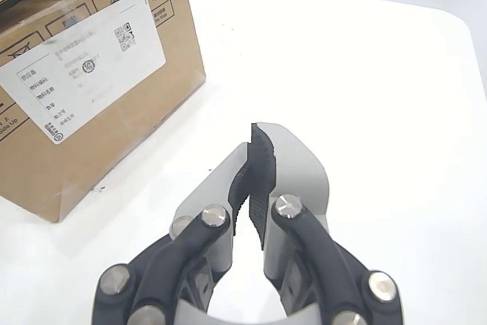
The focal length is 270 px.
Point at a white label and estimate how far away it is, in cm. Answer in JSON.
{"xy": [65, 80], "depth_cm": 20.6}
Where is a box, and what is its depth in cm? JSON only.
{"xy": [52, 43], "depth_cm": 18.6}
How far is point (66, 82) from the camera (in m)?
0.207
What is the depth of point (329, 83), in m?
0.354
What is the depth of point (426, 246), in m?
0.238
